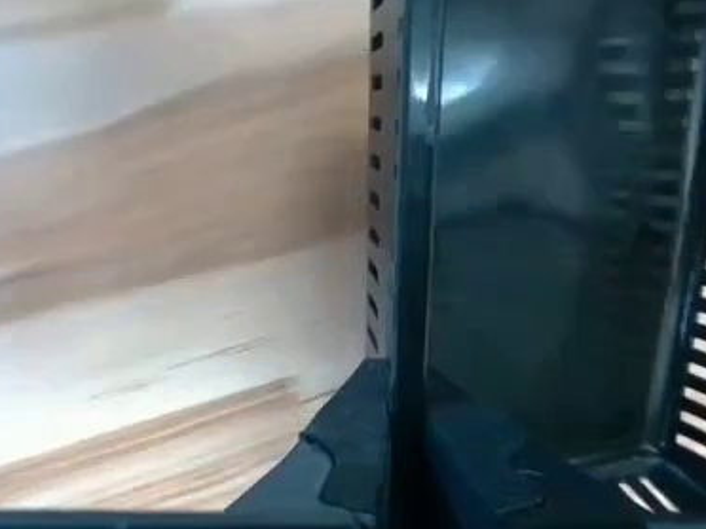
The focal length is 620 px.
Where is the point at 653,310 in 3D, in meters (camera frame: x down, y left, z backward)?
(0.013, -0.084, -0.172)

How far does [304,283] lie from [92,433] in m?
0.063

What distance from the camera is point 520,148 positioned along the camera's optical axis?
153 mm

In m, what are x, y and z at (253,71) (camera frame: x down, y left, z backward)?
(-0.044, 0.022, -0.140)

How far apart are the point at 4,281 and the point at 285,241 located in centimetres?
6.3

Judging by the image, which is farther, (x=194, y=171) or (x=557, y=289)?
(x=557, y=289)

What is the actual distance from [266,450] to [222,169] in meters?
0.074

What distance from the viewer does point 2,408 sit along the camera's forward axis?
139mm

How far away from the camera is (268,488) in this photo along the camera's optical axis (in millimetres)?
62

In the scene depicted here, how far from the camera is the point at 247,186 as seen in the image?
0.475ft

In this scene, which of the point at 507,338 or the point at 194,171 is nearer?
the point at 194,171

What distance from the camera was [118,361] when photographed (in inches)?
5.69

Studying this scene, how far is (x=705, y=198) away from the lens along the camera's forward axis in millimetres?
166

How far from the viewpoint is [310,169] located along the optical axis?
0.148 m

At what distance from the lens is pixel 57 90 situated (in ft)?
0.424

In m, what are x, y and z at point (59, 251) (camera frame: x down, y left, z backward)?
(-0.003, 0.065, -0.136)

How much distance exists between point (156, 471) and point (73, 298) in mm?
49

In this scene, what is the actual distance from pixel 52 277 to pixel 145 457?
50 mm

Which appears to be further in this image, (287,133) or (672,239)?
(672,239)

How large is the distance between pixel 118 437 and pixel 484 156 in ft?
0.369

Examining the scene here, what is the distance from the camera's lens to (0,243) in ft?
0.433
